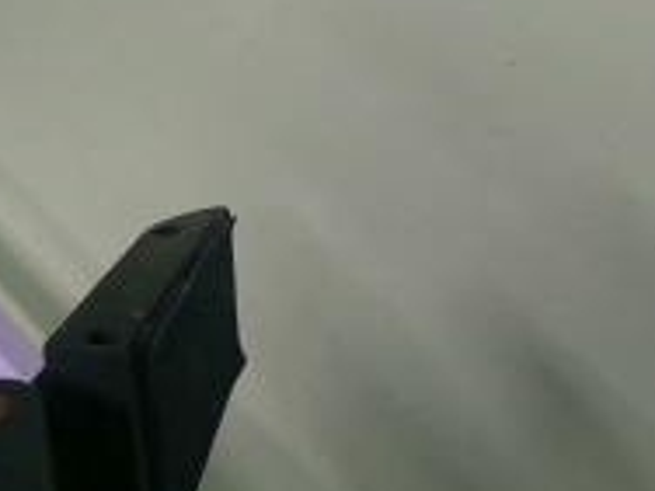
Prompt: Depth of the tray @ (437, 40) from the viewer? Use a full sentence.
Response: The tray @ (437, 40) sits 15.2cm from the camera.

Prompt: Depth of point (419, 471) from the viewer? Use a full sentence.
Response: Point (419, 471) sits 12.5cm from the camera.

Prompt: Depth of point (151, 287) from the viewer? Use a full sentence.
Response: Point (151, 287) sits 7.8cm from the camera.

Prompt: Depth of point (510, 430) from the viewer? Use a full sentence.
Response: Point (510, 430) sits 12.5cm from the camera.

